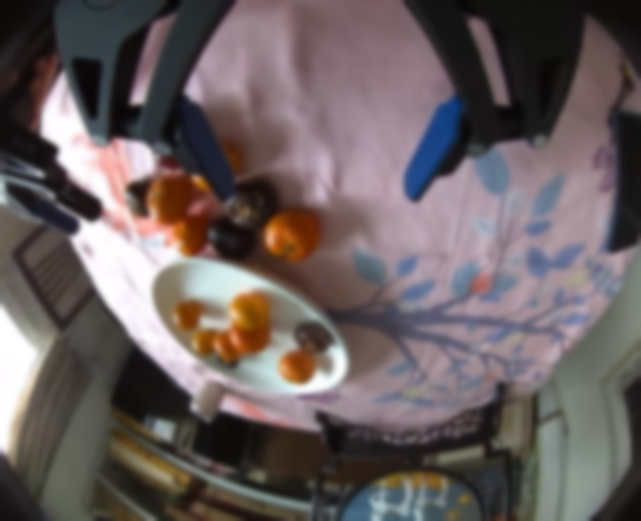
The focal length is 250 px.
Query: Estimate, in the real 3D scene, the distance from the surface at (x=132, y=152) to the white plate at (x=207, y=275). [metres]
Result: Approx. 0.160 m
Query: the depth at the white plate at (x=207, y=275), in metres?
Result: Approx. 0.248 m
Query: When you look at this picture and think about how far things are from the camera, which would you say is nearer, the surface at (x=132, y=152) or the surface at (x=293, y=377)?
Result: The surface at (x=132, y=152)
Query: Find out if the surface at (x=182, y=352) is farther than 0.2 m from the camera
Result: Yep
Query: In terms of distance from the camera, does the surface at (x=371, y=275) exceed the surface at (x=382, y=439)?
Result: Nope
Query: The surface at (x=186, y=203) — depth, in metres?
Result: Approx. 0.180 m
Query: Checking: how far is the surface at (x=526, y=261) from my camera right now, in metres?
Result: Approx. 0.171 m
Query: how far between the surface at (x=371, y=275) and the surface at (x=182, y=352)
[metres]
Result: Approx. 0.391 m
